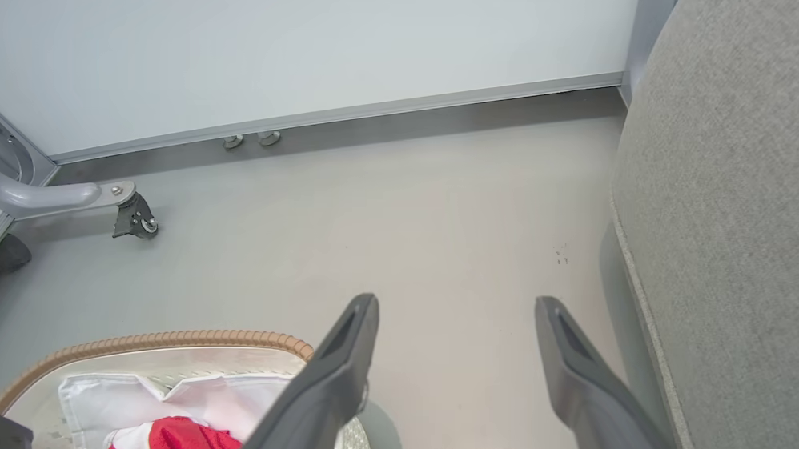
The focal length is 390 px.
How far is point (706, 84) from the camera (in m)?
0.198
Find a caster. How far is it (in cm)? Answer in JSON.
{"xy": [138, 222], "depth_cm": 55.7}
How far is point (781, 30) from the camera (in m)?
0.159
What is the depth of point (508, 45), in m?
0.496
